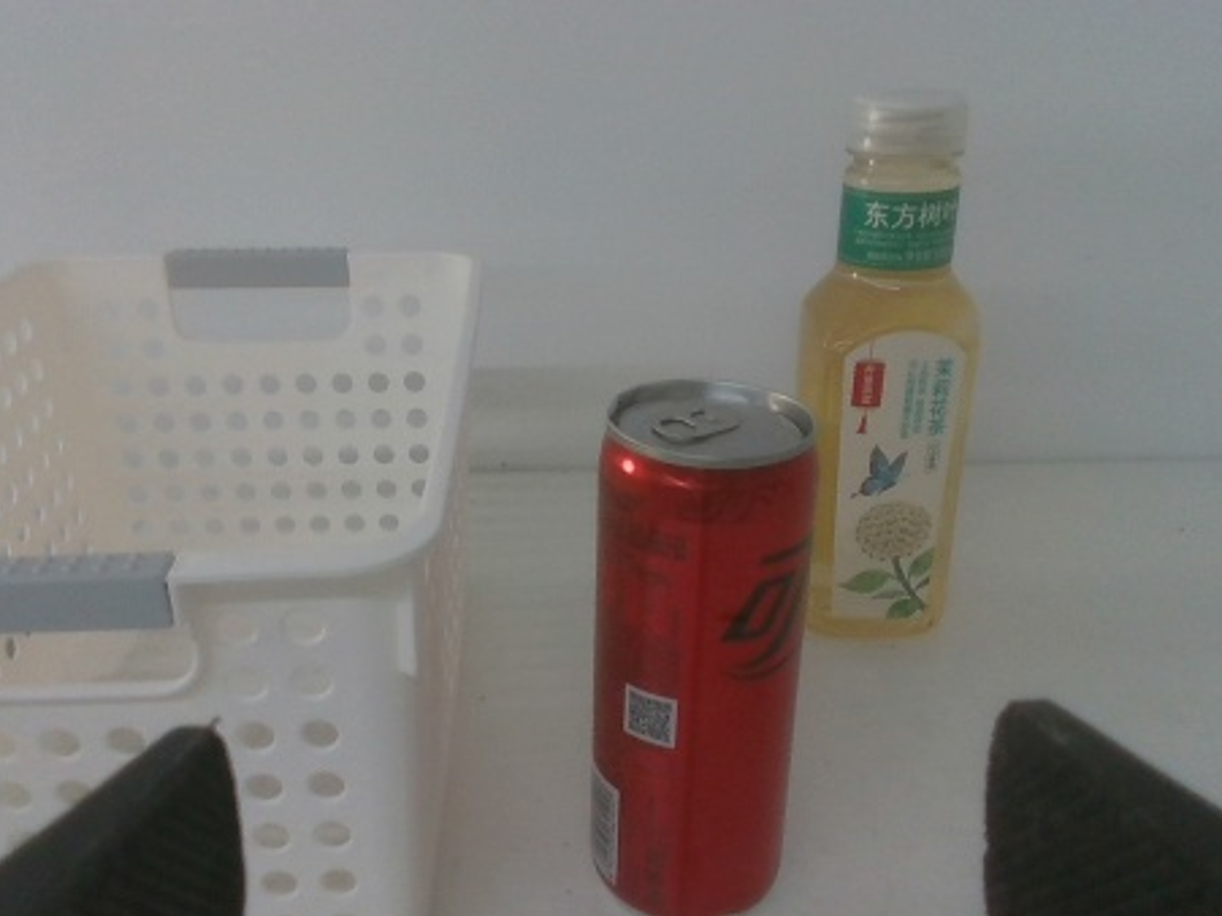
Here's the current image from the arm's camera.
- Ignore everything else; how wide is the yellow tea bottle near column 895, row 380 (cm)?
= 6.0
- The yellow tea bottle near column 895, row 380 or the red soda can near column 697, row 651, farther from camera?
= yellow tea bottle
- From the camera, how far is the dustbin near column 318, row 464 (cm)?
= 52.6
